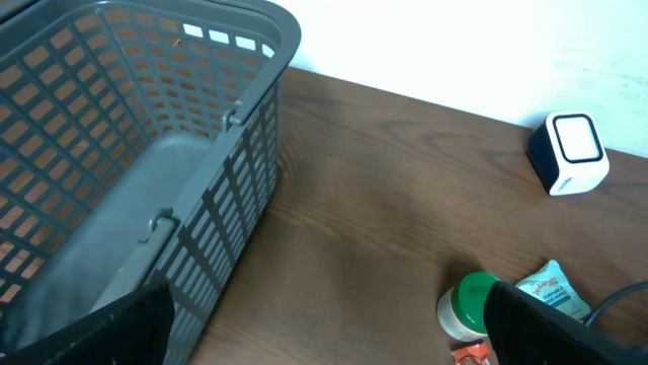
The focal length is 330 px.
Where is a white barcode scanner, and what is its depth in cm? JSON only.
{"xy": [565, 150], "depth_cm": 52.2}
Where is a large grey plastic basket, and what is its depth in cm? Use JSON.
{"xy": [140, 101], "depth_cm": 48.1}
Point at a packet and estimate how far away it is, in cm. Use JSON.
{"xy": [548, 287], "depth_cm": 44.2}
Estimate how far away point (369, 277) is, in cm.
47.1
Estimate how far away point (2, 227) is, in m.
0.369
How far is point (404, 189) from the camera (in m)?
0.554
